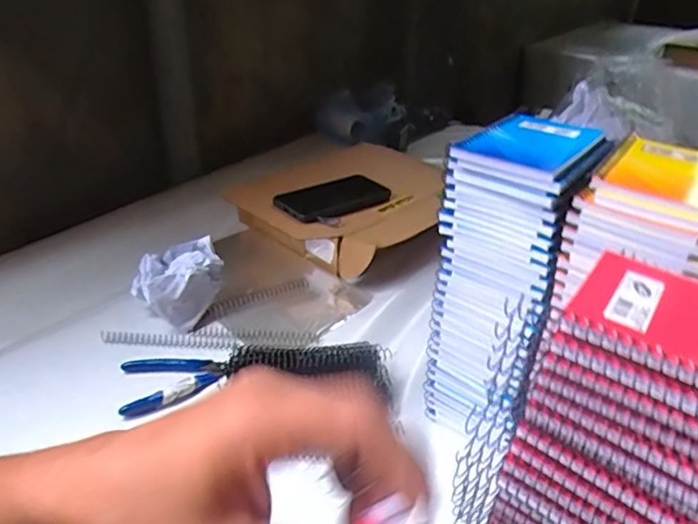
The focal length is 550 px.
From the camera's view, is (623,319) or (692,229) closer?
(623,319)

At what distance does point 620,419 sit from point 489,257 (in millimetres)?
204

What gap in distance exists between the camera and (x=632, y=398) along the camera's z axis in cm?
24.8

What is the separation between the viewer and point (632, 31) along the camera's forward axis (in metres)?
2.301

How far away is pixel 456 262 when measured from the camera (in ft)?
1.539

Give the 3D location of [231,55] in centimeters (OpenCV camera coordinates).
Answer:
(-22.2, -39.1, 104.8)

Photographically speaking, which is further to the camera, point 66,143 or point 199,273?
point 66,143

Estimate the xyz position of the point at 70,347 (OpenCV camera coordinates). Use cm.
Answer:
(-30.2, 9.2, 60.4)

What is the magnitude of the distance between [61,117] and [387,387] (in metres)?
0.617

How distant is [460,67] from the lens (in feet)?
6.090

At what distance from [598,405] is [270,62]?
1.035 metres

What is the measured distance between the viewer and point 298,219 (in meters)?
0.755

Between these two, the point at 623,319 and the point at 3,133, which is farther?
the point at 3,133

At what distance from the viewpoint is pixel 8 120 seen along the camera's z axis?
77.4cm

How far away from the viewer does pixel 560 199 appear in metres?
0.385

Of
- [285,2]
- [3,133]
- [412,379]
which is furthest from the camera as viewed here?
[285,2]

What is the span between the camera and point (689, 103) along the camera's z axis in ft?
6.092

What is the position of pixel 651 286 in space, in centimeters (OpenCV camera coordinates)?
(15.5, 1.2, 28.1)

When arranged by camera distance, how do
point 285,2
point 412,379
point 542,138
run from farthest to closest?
point 285,2 → point 412,379 → point 542,138

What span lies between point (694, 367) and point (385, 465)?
0.467 feet

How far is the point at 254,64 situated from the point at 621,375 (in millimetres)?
1016

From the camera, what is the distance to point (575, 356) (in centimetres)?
25.4

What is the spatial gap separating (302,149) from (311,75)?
16.7 cm
